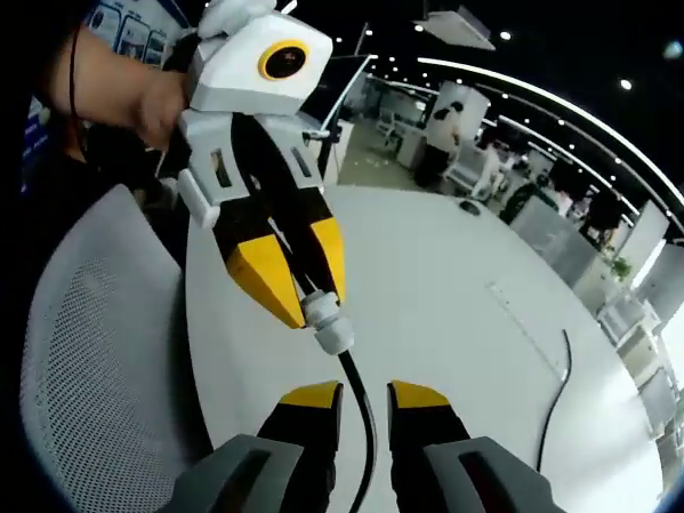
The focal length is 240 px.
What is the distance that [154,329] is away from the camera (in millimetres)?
209

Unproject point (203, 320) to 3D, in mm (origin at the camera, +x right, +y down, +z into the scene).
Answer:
(-174, 78, 260)

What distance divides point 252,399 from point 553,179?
141.05 inches

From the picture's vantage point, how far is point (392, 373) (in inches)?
10.79

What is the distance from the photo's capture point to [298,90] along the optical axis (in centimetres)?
12.1

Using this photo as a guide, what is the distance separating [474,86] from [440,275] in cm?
585.4

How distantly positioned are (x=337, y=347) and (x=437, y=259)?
0.461 meters

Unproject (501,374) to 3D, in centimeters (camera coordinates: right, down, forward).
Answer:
(26.3, 19.4, 30.1)

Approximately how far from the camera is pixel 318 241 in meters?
0.127

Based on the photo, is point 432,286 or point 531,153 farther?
point 531,153

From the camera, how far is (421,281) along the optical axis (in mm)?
435

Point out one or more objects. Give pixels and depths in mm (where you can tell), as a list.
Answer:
- gland (324, 315): 110 mm
- cable (370, 434)

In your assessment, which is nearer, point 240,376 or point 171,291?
point 240,376

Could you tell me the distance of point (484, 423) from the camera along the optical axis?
228 millimetres

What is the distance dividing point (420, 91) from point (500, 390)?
20.139ft

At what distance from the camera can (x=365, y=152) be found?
4041 millimetres

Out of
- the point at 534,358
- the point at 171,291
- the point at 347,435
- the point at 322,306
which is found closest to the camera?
the point at 322,306

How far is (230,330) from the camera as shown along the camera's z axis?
10.31 inches
